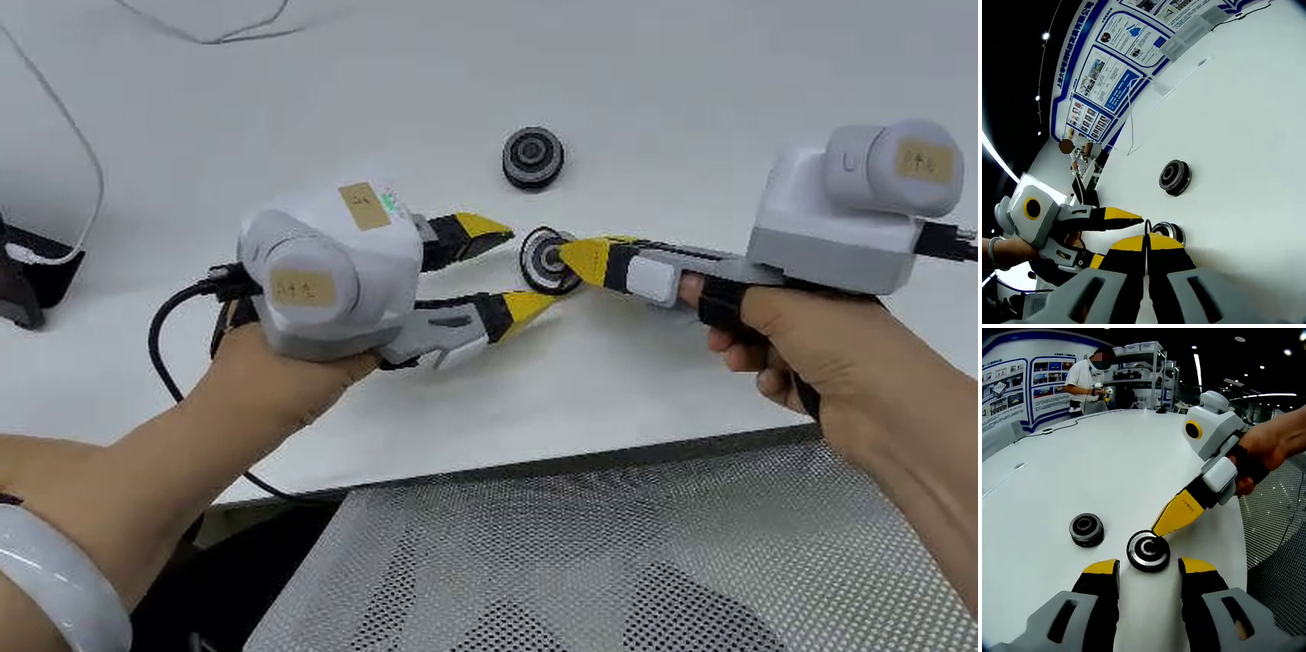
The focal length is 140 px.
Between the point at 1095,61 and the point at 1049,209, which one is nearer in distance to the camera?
the point at 1049,209

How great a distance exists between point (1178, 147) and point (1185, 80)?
28.9 centimetres

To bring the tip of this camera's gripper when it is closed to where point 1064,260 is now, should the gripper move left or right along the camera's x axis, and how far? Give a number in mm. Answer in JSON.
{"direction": "left", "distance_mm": 99}

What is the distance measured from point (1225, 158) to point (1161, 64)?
2.193 metres

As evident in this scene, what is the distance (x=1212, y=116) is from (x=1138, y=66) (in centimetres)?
218.8

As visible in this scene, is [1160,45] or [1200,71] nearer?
[1200,71]

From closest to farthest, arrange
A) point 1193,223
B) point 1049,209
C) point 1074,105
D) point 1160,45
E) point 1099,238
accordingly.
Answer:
point 1193,223 → point 1049,209 → point 1099,238 → point 1160,45 → point 1074,105

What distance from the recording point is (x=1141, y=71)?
1915 mm

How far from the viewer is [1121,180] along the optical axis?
395mm

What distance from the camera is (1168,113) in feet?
1.161

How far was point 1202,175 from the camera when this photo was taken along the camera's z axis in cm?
15.3

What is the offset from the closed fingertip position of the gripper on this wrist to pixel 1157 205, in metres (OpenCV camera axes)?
(0.013, -0.004, 0.074)

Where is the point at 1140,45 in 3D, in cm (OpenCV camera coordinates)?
(-6.2, -167.5, 154.6)

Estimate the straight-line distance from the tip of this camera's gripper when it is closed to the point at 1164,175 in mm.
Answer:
80

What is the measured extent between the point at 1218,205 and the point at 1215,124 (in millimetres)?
112

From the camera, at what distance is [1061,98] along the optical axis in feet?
8.640

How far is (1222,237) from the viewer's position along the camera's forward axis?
93 millimetres

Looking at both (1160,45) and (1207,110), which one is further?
(1160,45)

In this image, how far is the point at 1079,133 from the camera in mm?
3513

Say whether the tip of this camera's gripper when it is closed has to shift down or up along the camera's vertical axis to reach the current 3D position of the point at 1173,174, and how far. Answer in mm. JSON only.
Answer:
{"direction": "up", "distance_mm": 51}

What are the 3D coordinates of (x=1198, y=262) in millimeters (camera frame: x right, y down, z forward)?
(47, 88, 96)

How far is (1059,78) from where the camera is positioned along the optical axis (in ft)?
7.215

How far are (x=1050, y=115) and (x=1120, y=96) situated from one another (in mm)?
2270

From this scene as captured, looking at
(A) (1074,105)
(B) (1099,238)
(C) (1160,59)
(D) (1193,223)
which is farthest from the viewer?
(A) (1074,105)

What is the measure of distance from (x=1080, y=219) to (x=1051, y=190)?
4429 millimetres

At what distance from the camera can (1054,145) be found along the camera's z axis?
3968 mm

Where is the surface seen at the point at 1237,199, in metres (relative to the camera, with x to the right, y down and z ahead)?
(0.080, 0.032, 0.100)
